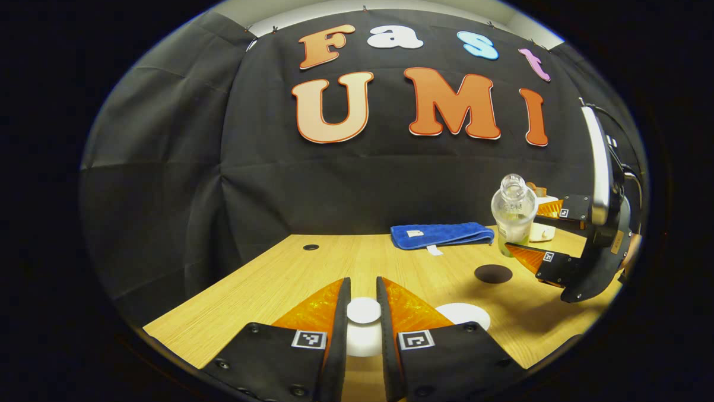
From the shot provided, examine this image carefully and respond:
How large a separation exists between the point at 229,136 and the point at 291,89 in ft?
1.093

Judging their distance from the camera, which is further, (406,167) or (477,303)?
(406,167)

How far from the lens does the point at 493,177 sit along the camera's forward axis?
0.563 meters

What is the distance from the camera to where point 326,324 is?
80mm

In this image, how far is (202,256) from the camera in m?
0.487

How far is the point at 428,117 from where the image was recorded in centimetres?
56.5

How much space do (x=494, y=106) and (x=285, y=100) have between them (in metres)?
0.824

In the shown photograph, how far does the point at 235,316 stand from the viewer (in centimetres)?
21.8

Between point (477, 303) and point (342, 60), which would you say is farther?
point (342, 60)

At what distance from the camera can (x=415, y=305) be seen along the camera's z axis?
97 mm

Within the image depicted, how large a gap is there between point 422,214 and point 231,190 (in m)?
0.765

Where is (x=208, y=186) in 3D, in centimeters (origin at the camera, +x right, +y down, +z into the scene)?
(-55.8, -6.1, 55.0)

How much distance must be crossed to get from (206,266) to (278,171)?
0.510 metres

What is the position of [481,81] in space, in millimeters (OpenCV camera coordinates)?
(476, -520, 468)

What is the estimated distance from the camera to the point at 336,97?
1.984 feet

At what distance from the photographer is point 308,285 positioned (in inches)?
14.48

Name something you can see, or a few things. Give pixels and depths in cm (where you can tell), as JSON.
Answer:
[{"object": "white teacup lid", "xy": [364, 329], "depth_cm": 8.4}, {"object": "uncapped water bottle", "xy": [513, 211]}, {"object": "folded blue towel", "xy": [441, 234], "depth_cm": 57.7}, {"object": "wooden table", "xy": [314, 274], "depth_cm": 42.5}, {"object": "dark round coaster", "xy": [493, 273], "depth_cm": 32.8}, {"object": "open white teacup", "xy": [465, 314]}]

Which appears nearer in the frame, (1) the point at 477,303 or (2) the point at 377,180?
(1) the point at 477,303
